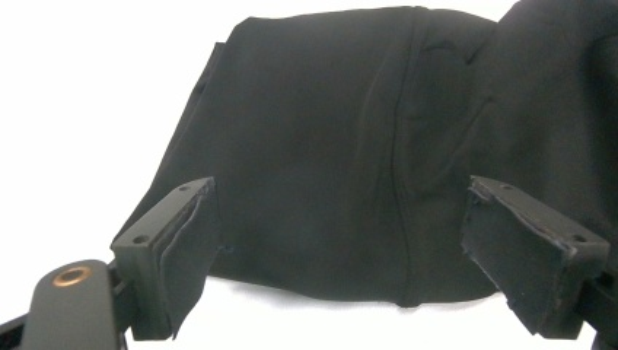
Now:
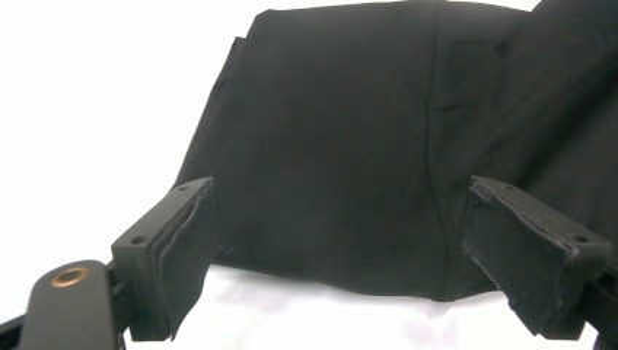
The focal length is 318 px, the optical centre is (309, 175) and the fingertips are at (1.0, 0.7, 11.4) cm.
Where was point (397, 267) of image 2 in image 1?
[371, 271]
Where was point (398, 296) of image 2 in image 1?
[368, 302]
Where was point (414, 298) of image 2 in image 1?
[382, 303]
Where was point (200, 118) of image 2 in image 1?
[181, 126]
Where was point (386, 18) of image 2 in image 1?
[366, 24]
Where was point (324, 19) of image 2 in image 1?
[304, 26]
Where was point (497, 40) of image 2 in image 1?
[467, 47]
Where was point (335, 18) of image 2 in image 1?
[316, 24]
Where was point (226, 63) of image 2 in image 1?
[206, 68]
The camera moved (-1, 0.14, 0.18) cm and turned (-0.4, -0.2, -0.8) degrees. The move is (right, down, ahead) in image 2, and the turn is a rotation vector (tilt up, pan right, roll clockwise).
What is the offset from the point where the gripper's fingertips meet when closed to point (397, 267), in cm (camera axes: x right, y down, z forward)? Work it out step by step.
Same point in image 1: (371, 271)
Lens distortion: small
Without the rotation = (371, 271) rotated by (0.4, 0.2, 0.8) degrees = (371, 270)
Parallax in x = 371 - 397 = -26 px
Pixels from centre = 371 - 309 = 62 px
Depth = (focal length * move right - pixels from centre * move ahead) / parallax = (318 * (-1) - 62 * 0.18) / (-26) = (-318 - 11.16) / (-26) = -329.16 / (-26) = 12.7 cm
Right of the camera = (x - centre x) * depth / focal length = (397 - 309) * 12.7 / 318 = 3.5 cm
Down from the camera = (y - centre y) * depth / focal length = (267 - 175) * 12.7 / 318 = 3.7 cm
From the fingertips = (right, down, depth) - fingertips = (3.5, 3.7, 12.7) - (1.0, 0.7, 11.4) = (2.5, 3.0, 1.3) cm
Between the fingers? no
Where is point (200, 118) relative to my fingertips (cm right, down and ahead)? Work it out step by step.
Same point in image 1: (181, 126)
Lens distortion: small
Without the rotation = (181, 126) rotated by (0.4, 0.2, 0.8) degrees = (183, 122)
Parallax in x = 183 - 200 = -17 px
Pixels from centre = 183 - 309 = -126 px
Depth = (focal length * move right - pixels from centre * move ahead) / parallax = (318 * (-1) - (-126) * 0.18) / (-17) = (-318 - (-22.68)) / (-17) = -295.32 / (-17) = 17.4 cm
Right of the camera = (x - centre x) * depth / focal length = (200 - 309) * 17.4 / 318 = -6.0 cm
Down from the camera = (y - centre y) * depth / focal length = (118 - 175) * 17.4 / 318 = -3.1 cm
From the fingertips = (right, down, depth) - fingertips = (-6.0, -3.1, 17.4) - (1.0, 0.7, 11.4) = (-7.0, -3.8, 6.0) cm
Between the fingers? no
